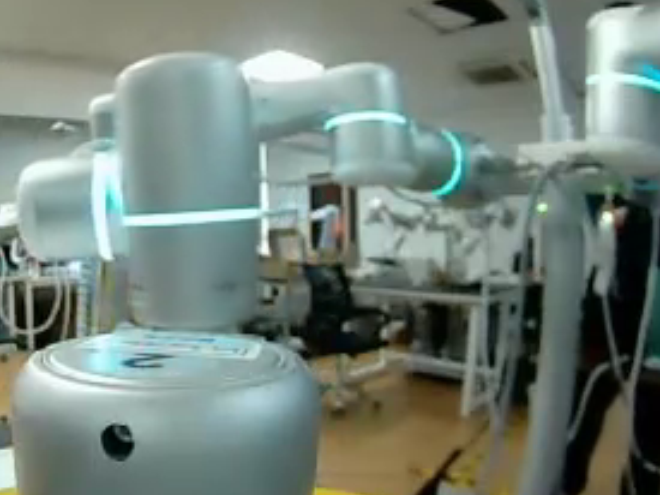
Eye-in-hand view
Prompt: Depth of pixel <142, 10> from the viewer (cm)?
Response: 298.7 centimetres

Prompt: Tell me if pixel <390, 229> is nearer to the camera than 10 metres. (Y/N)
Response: Y

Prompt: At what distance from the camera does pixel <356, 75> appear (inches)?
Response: 28.6 inches

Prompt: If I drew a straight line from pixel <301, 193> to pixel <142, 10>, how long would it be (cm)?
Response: 289.6 centimetres

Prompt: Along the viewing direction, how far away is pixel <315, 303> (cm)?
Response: 359.2 centimetres

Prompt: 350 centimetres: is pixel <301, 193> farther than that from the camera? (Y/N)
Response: Y

